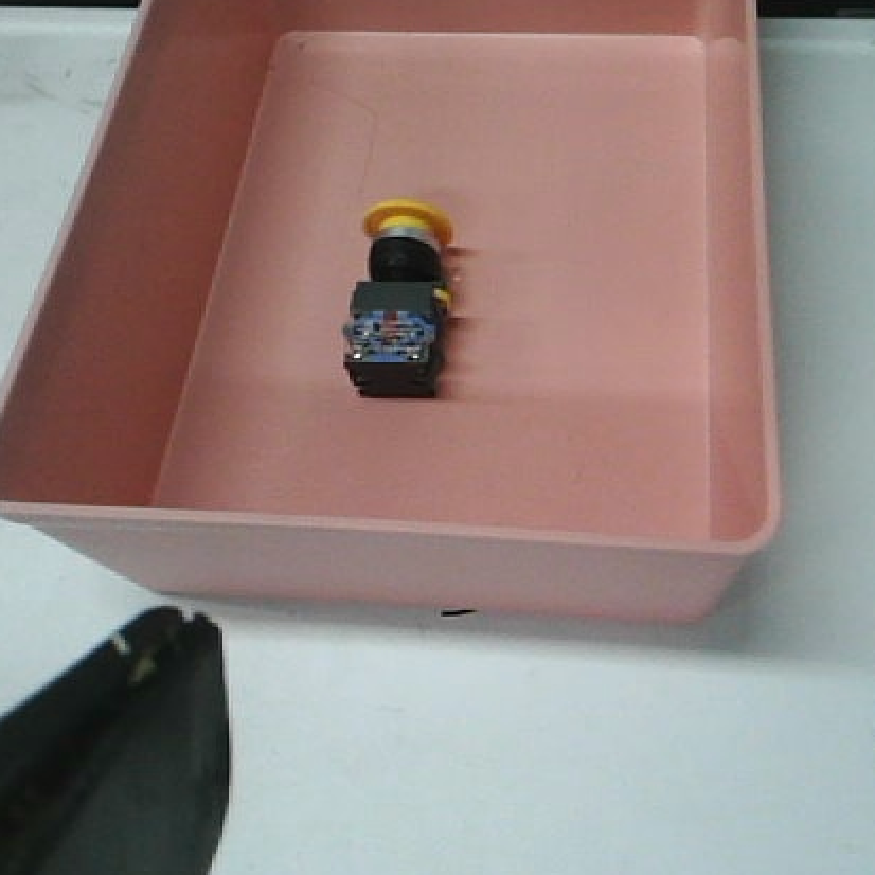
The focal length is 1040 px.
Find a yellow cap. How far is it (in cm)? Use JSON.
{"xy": [395, 212], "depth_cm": 43.5}
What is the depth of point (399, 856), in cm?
34.6
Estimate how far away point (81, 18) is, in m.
0.56
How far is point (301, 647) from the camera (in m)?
0.38
